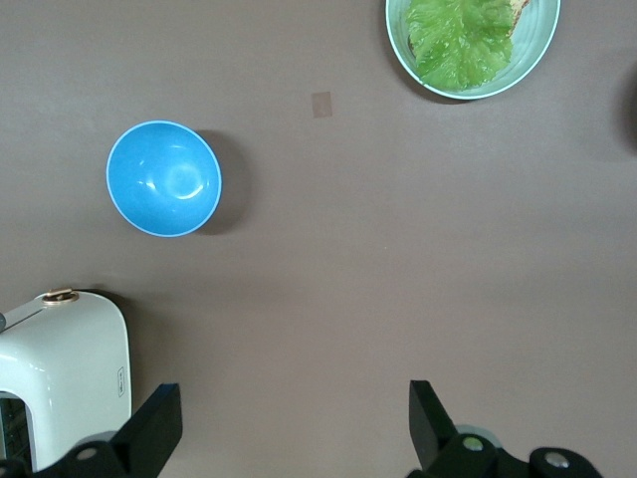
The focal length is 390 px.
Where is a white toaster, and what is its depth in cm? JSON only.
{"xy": [59, 374], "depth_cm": 40.7}
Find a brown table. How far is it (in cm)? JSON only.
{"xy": [378, 260], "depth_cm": 52.3}
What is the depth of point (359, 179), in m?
0.501
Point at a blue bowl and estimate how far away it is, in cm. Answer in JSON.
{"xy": [163, 179], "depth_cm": 49.3}
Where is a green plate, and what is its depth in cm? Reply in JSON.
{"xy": [537, 43], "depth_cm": 45.0}
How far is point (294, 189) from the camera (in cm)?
50.5
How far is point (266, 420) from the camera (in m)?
0.578
